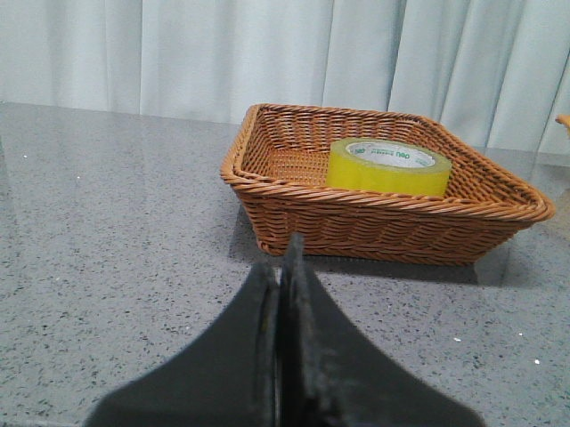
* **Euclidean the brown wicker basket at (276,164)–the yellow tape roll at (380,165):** 19 cm
